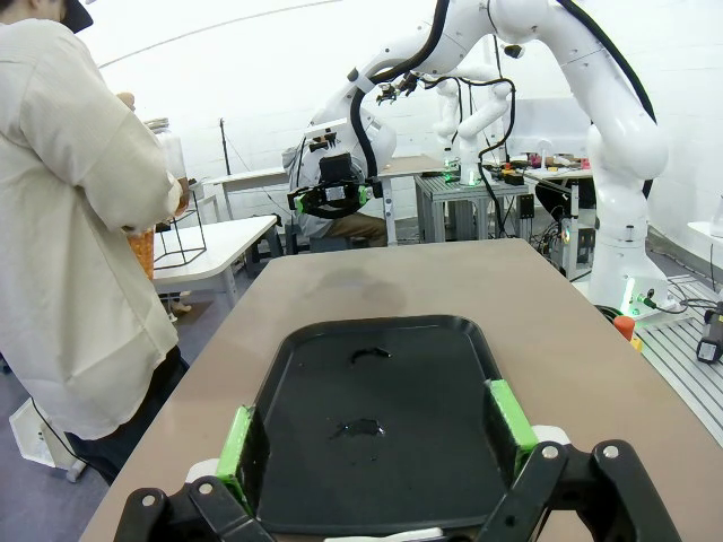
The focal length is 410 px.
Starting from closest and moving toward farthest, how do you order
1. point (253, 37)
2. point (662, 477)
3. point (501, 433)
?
point (501, 433), point (662, 477), point (253, 37)

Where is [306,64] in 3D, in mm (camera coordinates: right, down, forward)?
(-620, -2221, 3532)

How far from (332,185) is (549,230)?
8.299 ft

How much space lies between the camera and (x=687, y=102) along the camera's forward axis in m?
2.130

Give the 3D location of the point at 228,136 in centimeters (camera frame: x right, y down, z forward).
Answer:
(-145.9, -161.3, 383.3)

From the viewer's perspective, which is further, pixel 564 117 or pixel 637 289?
pixel 564 117

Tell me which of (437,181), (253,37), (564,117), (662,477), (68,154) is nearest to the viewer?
(662,477)

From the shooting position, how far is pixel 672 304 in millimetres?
720

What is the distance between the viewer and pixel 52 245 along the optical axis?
37.9cm

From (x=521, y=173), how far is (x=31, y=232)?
2.645 meters

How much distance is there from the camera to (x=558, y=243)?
107.00 inches

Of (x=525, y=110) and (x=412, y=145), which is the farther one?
(x=412, y=145)

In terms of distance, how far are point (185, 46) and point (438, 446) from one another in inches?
175.43

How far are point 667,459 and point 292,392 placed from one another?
1.349 ft

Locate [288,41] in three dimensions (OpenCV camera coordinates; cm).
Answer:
(-79.5, -245.0, 341.1)

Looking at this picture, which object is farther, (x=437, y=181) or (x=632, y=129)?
(x=437, y=181)

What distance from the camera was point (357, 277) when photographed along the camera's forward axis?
2.565ft

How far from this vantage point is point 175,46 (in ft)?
10.967

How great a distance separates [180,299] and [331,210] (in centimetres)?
287.9

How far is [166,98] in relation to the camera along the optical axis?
3.594 m

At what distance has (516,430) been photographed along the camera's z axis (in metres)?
0.110

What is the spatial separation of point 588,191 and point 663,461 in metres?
2.742

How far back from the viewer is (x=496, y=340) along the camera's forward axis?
526mm
